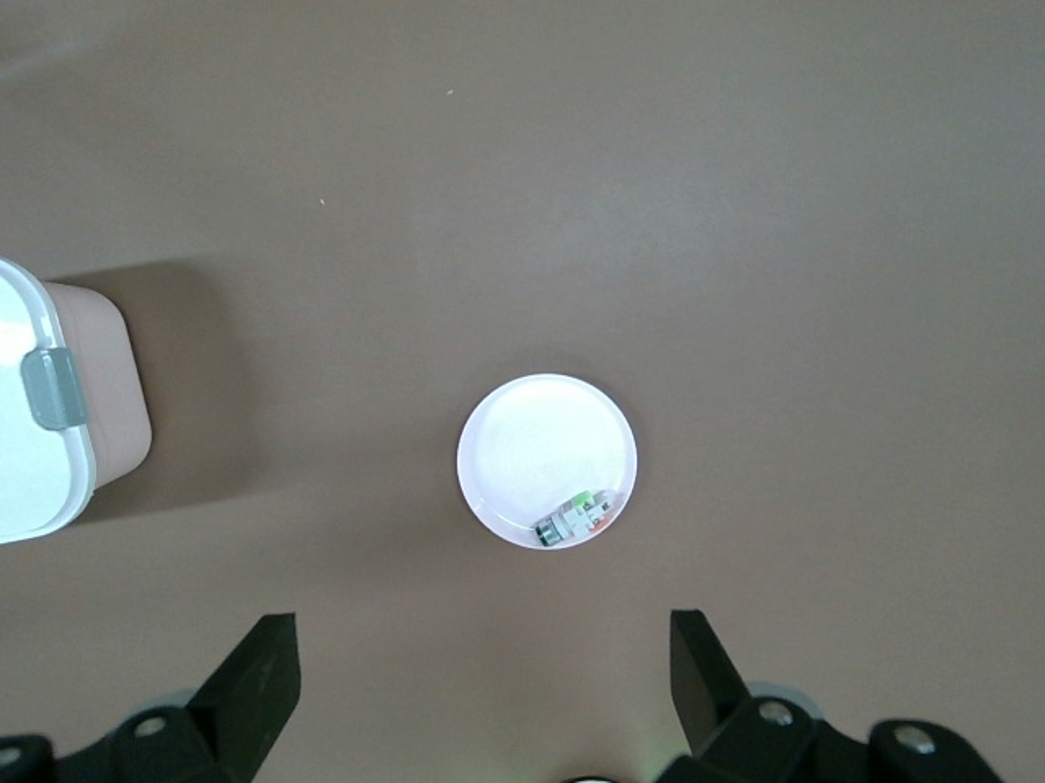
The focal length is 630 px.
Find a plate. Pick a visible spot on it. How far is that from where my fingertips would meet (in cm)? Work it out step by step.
Where the fingertips would meet: pixel (484, 624), depth ~ 16.4 cm
Plate: pixel (546, 441), depth ~ 65.8 cm
Forward = object depth - fingertip depth = 65.8 - 16.4 = 49.4 cm
Right of the fingertips ~ 3.2 cm
Down from the fingertips ~ -1.1 cm
Straight-line distance = sqrt(forward**2 + right**2 + down**2) = sqrt(49.4**2 + 3.2**2 + (-1.1)**2) = 49.5 cm
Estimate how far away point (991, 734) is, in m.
0.70
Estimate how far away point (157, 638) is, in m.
0.70
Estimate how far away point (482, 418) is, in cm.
65.1
